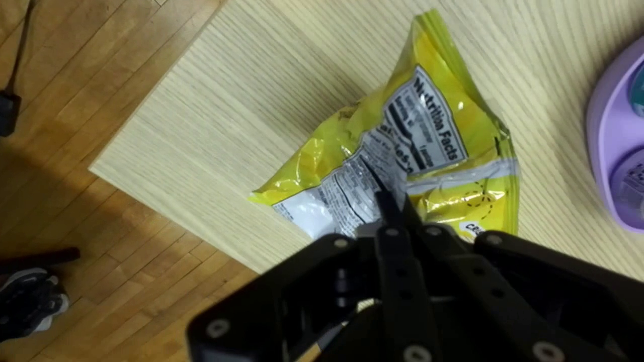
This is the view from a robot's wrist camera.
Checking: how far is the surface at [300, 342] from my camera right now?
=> The surface at [300, 342] sits about 106 mm away.
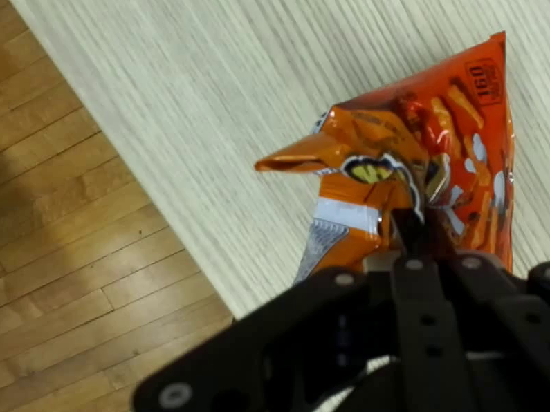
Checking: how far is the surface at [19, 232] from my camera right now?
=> The surface at [19, 232] sits about 1156 mm away.
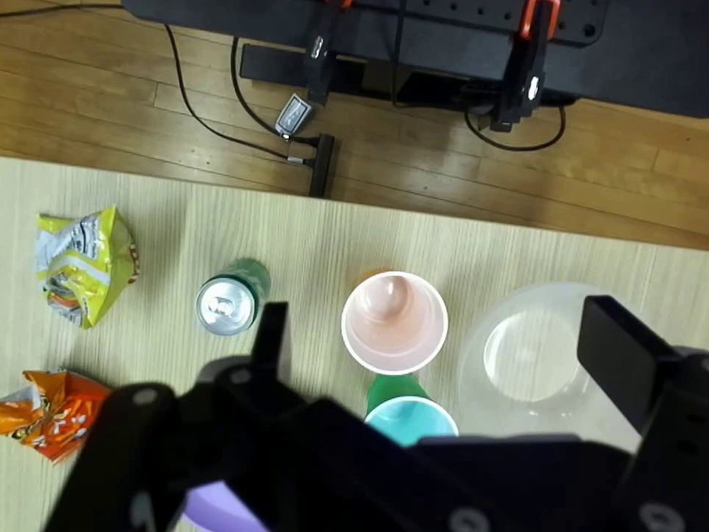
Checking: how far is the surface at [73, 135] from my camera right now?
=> The surface at [73, 135] sits about 1243 mm away.
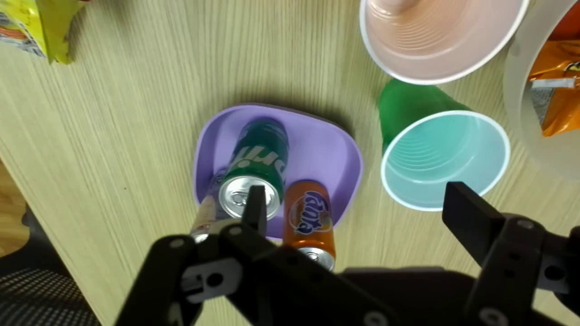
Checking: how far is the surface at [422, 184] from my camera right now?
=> The surface at [422, 184] sits about 304 mm away.
